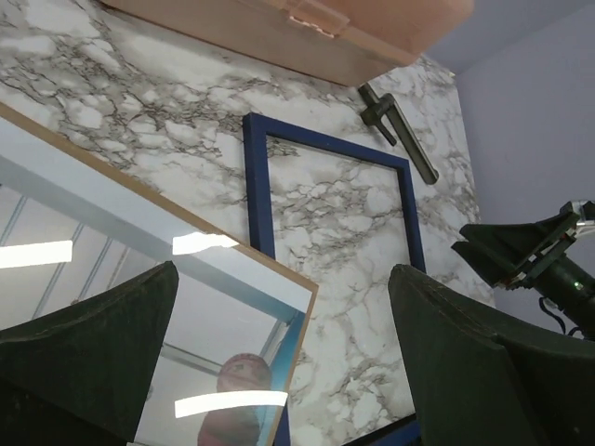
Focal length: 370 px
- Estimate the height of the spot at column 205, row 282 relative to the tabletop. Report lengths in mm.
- 20 mm
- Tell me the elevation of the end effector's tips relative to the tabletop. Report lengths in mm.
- 234 mm
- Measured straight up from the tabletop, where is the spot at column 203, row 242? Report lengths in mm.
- 21 mm
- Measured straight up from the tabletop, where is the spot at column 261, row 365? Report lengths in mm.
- 24 mm
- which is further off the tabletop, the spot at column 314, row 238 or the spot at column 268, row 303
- The spot at column 268, row 303
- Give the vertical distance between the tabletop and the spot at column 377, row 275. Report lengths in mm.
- 0 mm
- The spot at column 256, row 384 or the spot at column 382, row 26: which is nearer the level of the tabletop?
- The spot at column 256, row 384
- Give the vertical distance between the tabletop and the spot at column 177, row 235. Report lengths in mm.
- 18 mm
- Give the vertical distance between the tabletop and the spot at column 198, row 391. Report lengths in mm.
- 16 mm
